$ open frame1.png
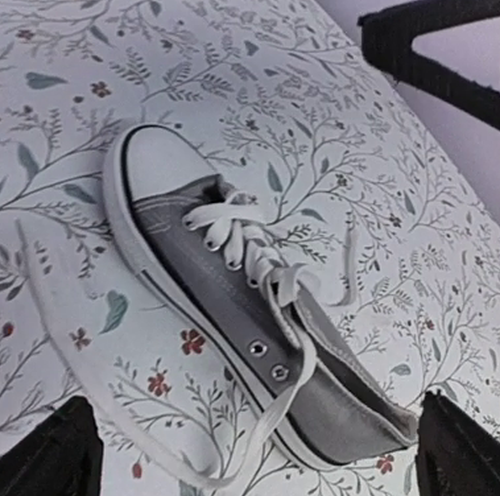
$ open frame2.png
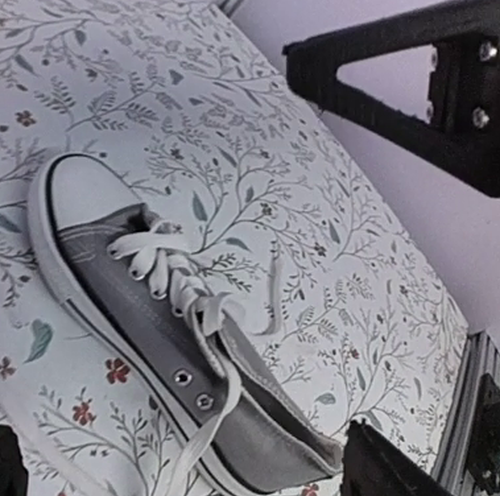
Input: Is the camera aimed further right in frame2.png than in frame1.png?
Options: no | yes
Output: yes
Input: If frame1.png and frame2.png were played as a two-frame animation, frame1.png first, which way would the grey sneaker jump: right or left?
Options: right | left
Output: left
